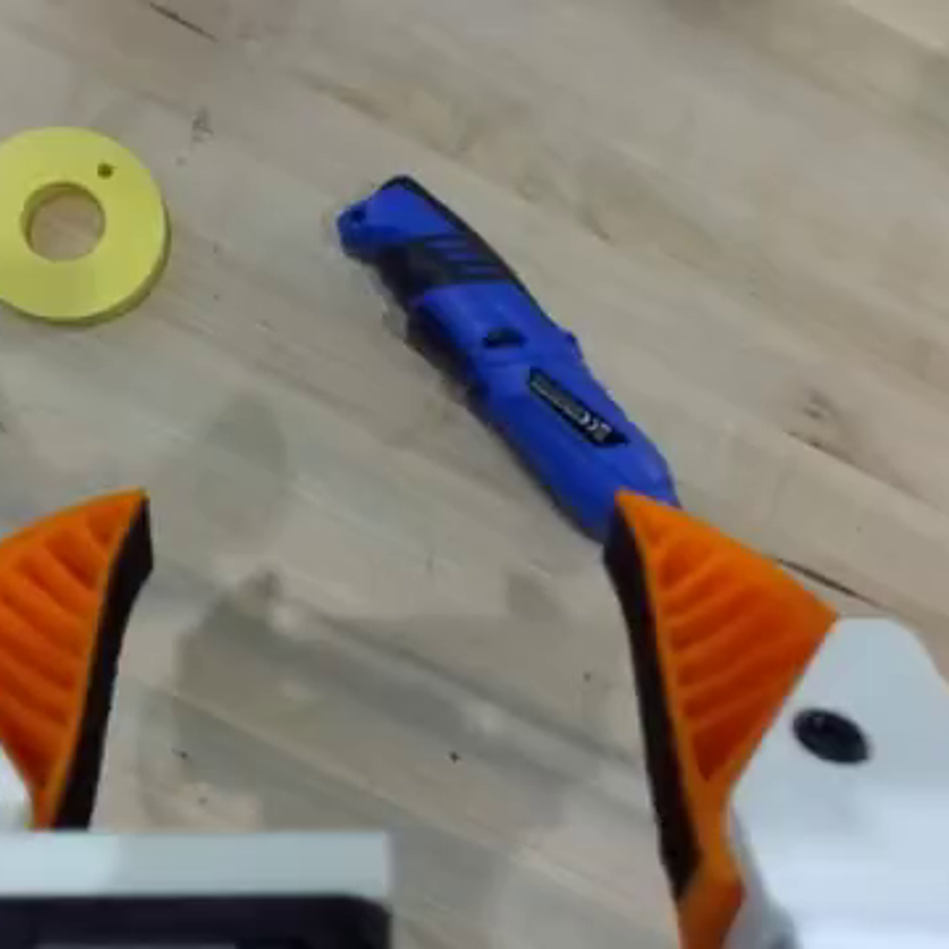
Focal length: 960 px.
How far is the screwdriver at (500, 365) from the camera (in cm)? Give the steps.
Actual size ≈ 5.0 cm
Opposite edges: (466, 394), (552, 321)
Size in pixels = √((552 − 466)² + (394 − 321)²) = 113 px
Depth = focal length × actual size / size in pixels = 960 × 5.0 / 113 = 42.5 cm
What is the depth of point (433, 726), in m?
0.44
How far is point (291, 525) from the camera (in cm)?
44.1
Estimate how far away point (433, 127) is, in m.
0.47
